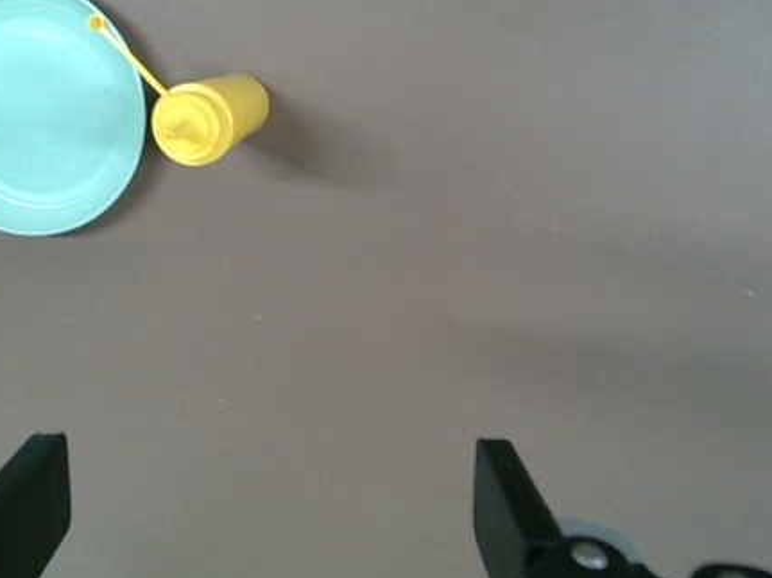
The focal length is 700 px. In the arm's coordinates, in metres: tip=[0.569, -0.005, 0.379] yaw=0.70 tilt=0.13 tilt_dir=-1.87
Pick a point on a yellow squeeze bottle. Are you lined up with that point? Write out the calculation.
Yellow squeeze bottle: pixel (212, 119)
Going straight down, the gripper lands at: (357, 187)
Offset right in the image ≈ -0.076 m
Offset up in the image ≈ 0.064 m
Image right, in the arm's axes = (cos(yaw), sin(yaw)) = (cos(0.70), sin(0.70)) = (0.765, 0.644)
Image up, in the arm's axes = (-sin(yaw), cos(yaw)) = (-0.644, 0.765)
Move = offset right * image right + offset up * image up = -0.076 * (0.765, 0.644) + 0.064 * (-0.644, 0.765) = (-0.099, 0.000) m
New position = tip + move = (0.569, -0.005) + (-0.099, 0.000) = (0.470, -0.005) m
Distance to move = sqrt((-0.099)^2 + 0.000^2) = 0.099 m
Lined up (within 0.02 m)? 0.099 >= 0.02, so no
